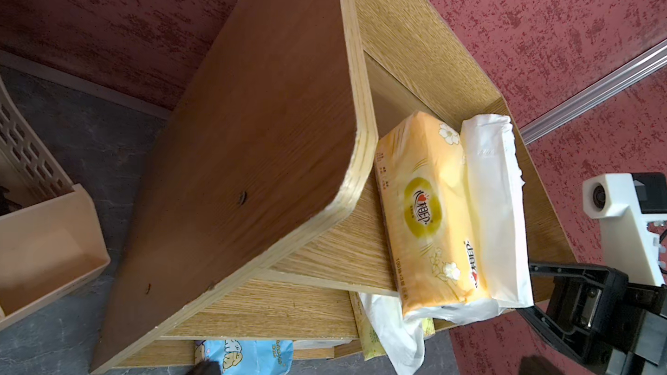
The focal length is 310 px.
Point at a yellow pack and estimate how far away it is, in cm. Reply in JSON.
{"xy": [419, 155], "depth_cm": 21.4}
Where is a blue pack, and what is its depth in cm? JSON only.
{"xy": [255, 362], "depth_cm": 37.6}
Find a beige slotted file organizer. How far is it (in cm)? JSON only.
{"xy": [8, 263], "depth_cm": 29.3}
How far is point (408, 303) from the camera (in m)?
0.204
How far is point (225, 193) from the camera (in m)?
0.180
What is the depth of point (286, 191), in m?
0.130
